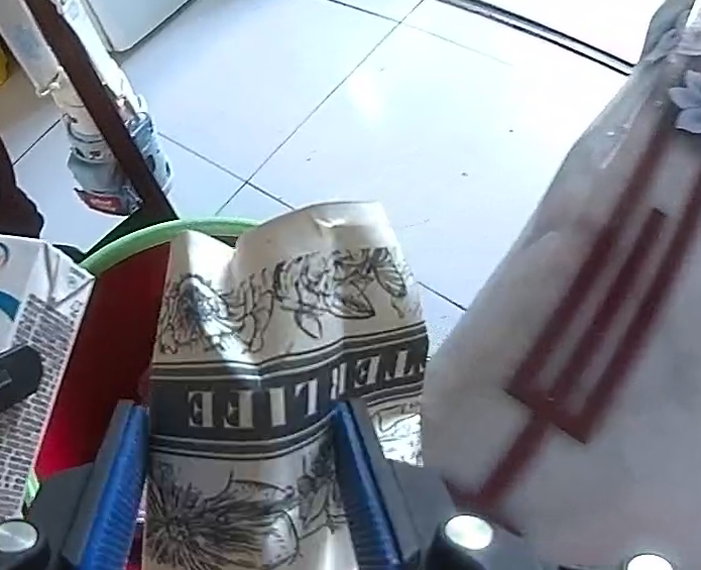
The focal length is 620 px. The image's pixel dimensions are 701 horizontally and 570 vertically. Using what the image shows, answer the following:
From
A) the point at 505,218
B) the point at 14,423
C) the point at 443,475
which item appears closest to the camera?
the point at 14,423

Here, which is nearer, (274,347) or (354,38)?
(274,347)

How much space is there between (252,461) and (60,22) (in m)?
0.465

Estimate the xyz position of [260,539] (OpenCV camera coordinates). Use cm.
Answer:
(-1.6, 5.0, 11.3)

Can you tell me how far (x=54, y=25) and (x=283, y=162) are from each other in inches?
33.25

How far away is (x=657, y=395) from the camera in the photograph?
24.2 centimetres

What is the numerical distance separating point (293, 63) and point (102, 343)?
116.3 centimetres

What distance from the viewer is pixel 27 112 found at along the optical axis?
1447mm

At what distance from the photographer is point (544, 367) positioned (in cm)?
25.4

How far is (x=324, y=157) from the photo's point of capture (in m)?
1.270

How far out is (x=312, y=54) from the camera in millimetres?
1428

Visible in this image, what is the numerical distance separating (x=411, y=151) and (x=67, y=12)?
0.892 meters

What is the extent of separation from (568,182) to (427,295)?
0.792 meters

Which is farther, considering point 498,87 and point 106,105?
point 498,87

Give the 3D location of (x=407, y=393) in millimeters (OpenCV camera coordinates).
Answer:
(13, 23, 133)

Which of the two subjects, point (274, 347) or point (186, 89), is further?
point (186, 89)

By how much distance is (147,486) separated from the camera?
0.378 feet

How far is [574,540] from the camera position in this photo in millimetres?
219

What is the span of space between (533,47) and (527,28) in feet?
0.231

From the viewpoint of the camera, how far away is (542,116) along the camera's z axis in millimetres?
1264

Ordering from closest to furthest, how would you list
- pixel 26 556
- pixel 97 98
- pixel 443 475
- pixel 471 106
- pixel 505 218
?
1. pixel 26 556
2. pixel 443 475
3. pixel 97 98
4. pixel 505 218
5. pixel 471 106

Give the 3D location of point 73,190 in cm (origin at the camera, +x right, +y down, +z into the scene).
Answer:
(-62.2, -21.5, 129.1)

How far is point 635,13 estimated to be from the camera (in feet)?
4.599
